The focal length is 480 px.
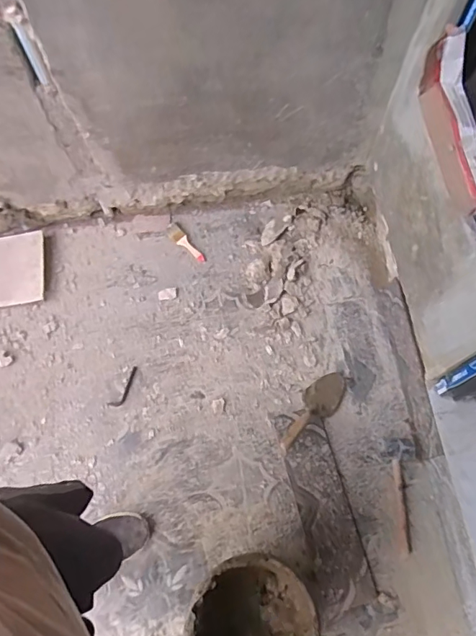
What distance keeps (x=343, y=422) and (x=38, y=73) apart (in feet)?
3.643

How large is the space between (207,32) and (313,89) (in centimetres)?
29.5

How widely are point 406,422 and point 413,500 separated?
0.669 ft

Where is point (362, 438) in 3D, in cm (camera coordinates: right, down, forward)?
(34.3, 33.2, 132.0)

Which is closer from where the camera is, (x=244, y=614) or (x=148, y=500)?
(x=244, y=614)

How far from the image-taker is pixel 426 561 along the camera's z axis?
1203 millimetres

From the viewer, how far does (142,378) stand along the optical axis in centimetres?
137.9

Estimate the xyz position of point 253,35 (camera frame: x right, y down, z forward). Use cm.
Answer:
(3.3, -58.5, 100.6)

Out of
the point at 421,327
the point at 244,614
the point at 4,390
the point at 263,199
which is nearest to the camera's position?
the point at 244,614

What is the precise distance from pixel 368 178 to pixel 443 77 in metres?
0.525

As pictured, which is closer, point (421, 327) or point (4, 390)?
point (421, 327)

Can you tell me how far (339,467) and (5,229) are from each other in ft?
4.008

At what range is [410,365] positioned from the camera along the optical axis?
1.319 meters

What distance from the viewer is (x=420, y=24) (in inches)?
40.93

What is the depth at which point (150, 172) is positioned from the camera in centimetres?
133.8

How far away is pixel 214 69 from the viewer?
105.8 centimetres

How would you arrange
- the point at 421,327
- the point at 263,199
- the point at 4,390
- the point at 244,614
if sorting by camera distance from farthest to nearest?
the point at 263,199 → the point at 4,390 → the point at 421,327 → the point at 244,614

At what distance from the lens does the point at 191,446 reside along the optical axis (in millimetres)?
1320

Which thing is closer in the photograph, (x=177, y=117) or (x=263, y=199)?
(x=177, y=117)

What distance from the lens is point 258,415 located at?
134.6cm

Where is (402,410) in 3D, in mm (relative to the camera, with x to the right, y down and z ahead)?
(463, 260, 1347)

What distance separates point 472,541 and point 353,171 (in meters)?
1.067

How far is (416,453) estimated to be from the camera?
4.259 ft
